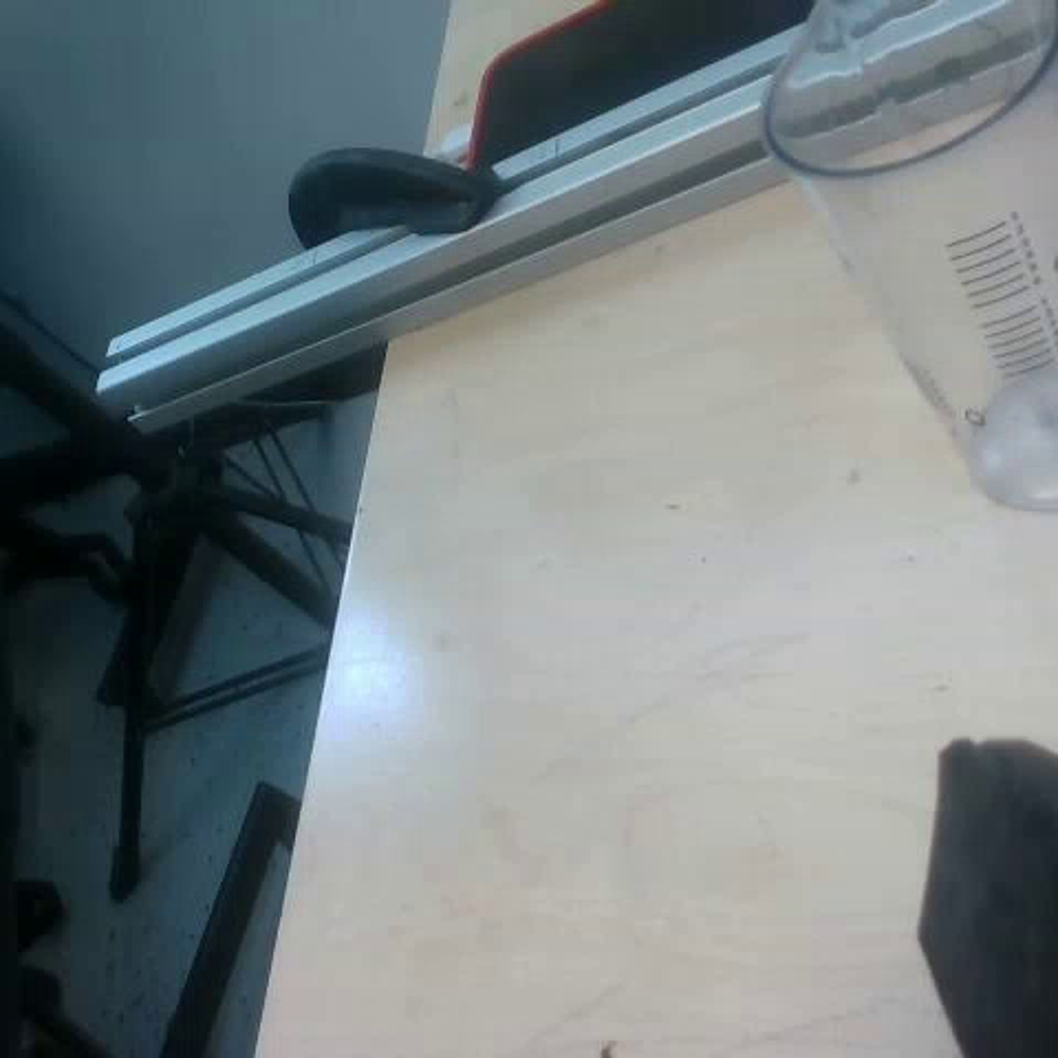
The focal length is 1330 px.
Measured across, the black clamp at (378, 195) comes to 2.5 centimetres.
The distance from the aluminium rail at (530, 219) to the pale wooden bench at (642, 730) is 18.3 centimetres.
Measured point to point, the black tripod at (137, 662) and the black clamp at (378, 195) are 131.1 centimetres apart.
